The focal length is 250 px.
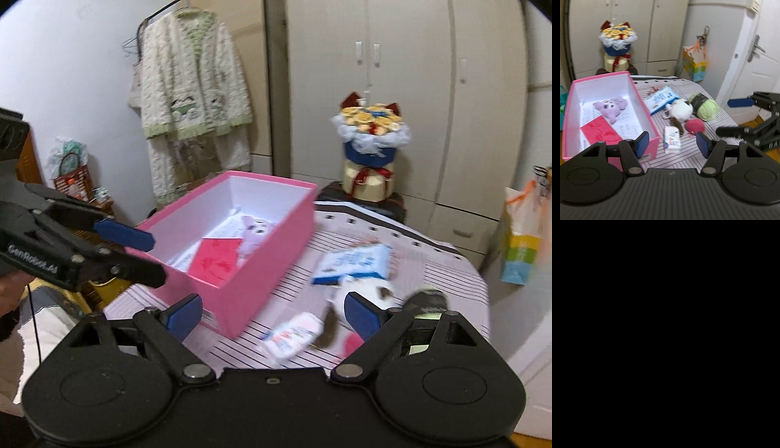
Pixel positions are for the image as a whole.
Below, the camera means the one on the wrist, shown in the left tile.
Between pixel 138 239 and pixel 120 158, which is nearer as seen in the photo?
pixel 138 239

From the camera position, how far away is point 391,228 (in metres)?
0.566

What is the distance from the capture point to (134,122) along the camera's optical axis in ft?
4.458

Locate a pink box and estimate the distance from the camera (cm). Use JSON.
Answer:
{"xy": [242, 285], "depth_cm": 30.8}

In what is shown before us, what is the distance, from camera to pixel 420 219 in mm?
1049

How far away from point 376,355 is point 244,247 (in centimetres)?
40.5

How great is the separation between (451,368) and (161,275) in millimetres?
169

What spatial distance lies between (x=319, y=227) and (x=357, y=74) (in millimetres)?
749

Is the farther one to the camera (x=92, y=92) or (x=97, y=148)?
(x=97, y=148)

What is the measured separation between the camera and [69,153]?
1.006 m

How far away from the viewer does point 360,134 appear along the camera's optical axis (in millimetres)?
742

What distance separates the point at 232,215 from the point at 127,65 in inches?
55.54

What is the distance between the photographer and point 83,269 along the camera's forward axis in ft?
0.365

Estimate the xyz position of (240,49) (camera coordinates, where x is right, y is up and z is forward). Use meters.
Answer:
(-0.174, 1.004, 1.087)

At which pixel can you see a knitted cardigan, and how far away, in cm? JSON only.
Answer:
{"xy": [189, 86], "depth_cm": 94.8}

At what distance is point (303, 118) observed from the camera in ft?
3.514

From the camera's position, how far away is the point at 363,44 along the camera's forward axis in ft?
2.504

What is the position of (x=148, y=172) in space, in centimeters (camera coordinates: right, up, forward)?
(-87.0, 45.1, 159.4)

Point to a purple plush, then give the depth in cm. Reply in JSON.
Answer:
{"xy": [256, 231], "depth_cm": 47.5}

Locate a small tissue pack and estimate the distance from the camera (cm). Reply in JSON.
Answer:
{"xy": [293, 337], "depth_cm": 31.3}

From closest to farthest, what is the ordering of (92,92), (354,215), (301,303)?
(301,303)
(354,215)
(92,92)
